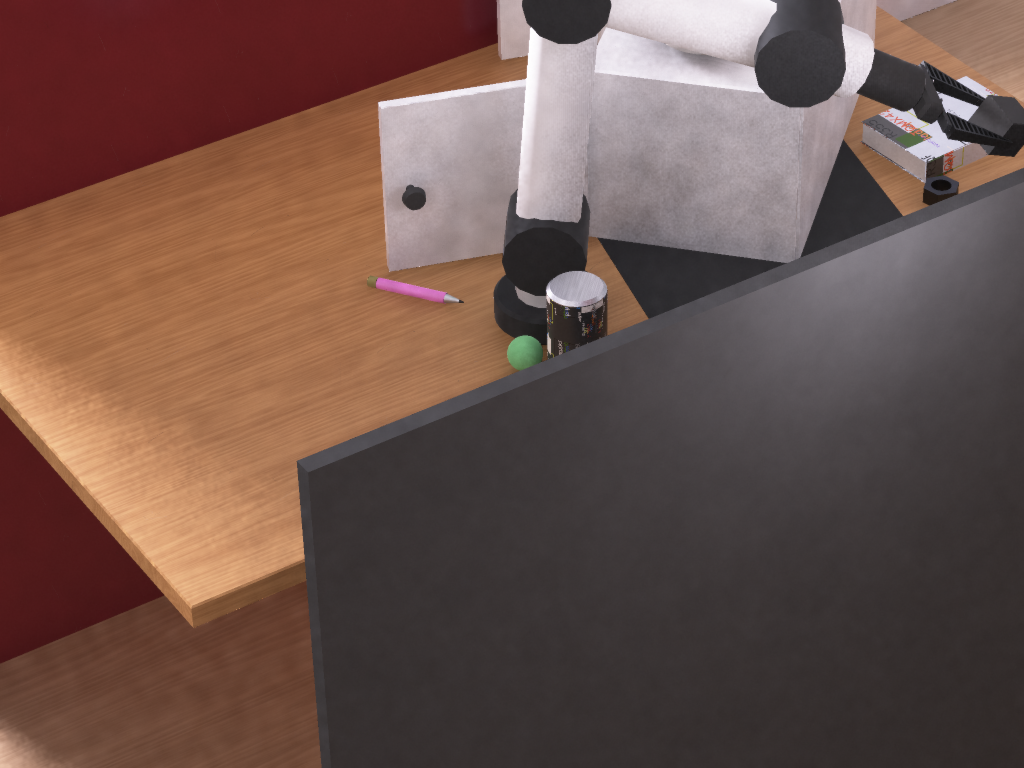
Operator: distance camera the block at (1001, 122)
Robot: approximately 11.2 feet
Operator: What's the range from the camera to the nut at (939, 189)?
Robot: approximately 12.5 feet
Operator: Which is nearest the camera out of the marker at (411, 290) and the surface at (639, 492)?
Robot: the surface at (639, 492)
Operator: Estimate how far from the lens the ball at (524, 352) is.
Robot: approximately 11.6 feet
